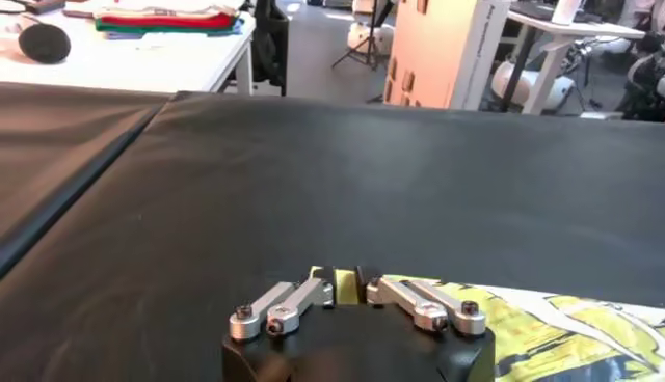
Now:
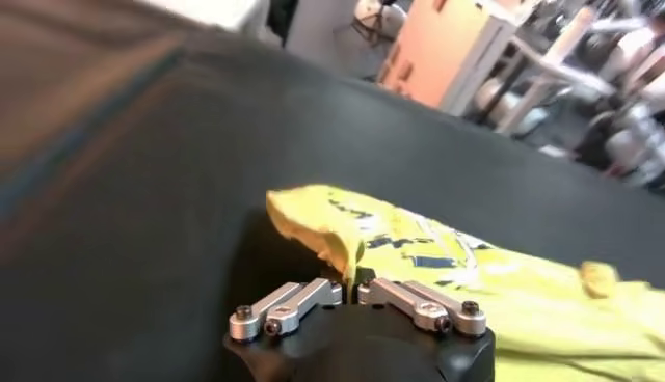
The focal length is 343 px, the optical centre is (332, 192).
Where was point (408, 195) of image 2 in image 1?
[426, 218]
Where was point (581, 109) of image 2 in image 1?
[612, 63]
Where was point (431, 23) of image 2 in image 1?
[419, 27]
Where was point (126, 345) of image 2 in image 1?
out of view
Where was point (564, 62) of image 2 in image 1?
[576, 20]
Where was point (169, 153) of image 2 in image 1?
[124, 246]
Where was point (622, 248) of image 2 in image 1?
out of view
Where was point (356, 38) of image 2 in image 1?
[356, 66]
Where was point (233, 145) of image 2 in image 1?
[201, 216]
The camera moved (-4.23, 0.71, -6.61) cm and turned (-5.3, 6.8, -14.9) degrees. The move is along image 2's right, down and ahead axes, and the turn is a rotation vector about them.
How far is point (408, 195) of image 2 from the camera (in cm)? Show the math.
Match in image 1: (426, 218)
Lens distortion: small
Corrected for the turn = (426, 218) rotated by (5.3, -6.8, 14.9) degrees = (378, 204)
Disparity in x = 378 - 408 = -30 px
Pixels from centre = 378 - 332 = 46 px
Depth = (focal length * move right - pixels from centre * move ahead) / disparity = (343 * (-4.23) - 46 * (-6.61)) / (-30) = (-1450.89 - (-304.06)) / (-30) = -1146.83 / (-30) = 38.2 cm
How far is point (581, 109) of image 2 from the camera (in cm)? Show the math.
Match in image 1: (612, 63)
Lens distortion: small
Corrected for the turn = (612, 63) rotated by (5.3, -6.8, 14.9) degrees = (582, 107)
Disparity in y = 107 - 109 = -2 px, too small to triangulate
Depth by eye ≈ 415.5 cm
